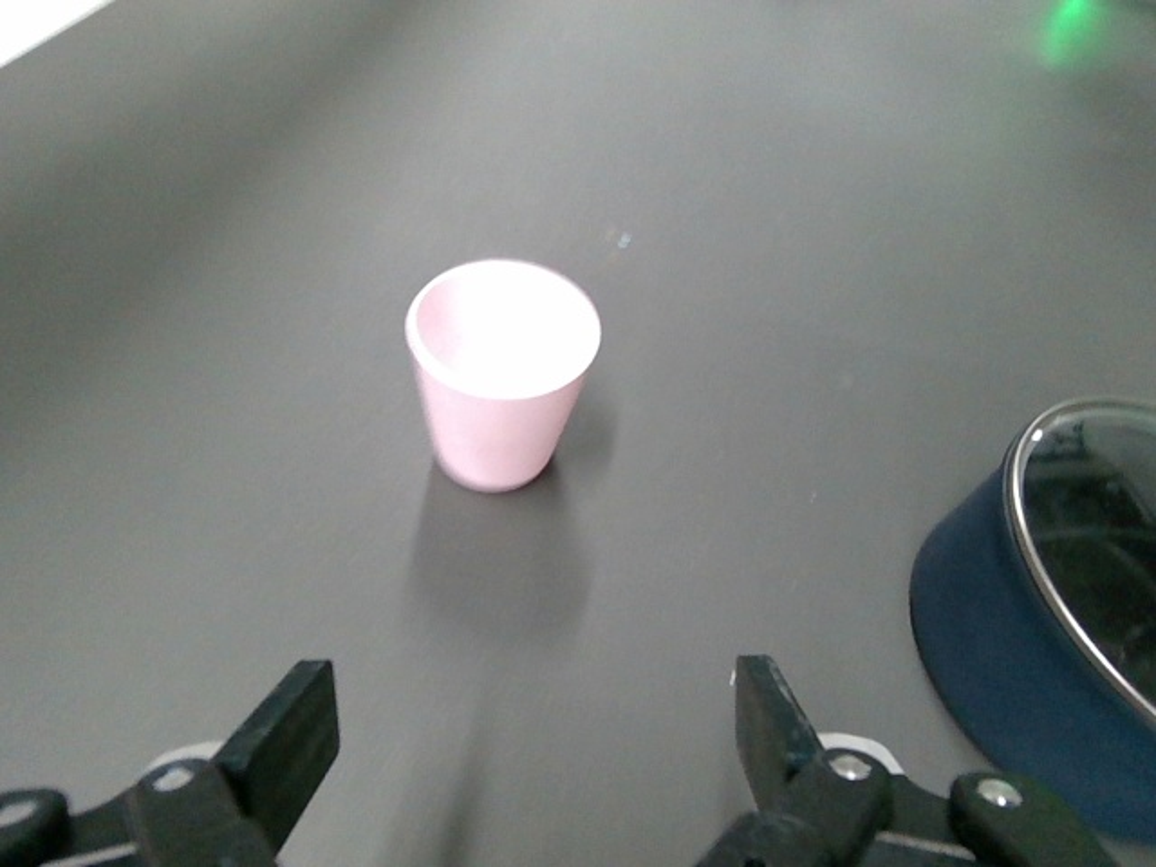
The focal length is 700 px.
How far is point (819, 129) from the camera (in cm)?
59.2
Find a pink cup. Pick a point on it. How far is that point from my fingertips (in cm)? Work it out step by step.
Where the fingertips would meet: at (539, 705), depth ≈ 16.4 cm
Pink cup: at (501, 372), depth ≈ 32.5 cm
Ahead = object depth − fingertip depth = 32.5 − 16.4 = 16.1 cm
Right of the fingertips ≈ -2.8 cm
Down from the fingertips ≈ -9.4 cm
Straight-line distance = √(ahead² + right² + down²) = √(16.1² + (-2.8)² + (-9.4)²) = 18.9 cm
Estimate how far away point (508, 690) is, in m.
0.274
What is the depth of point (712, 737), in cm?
27.5
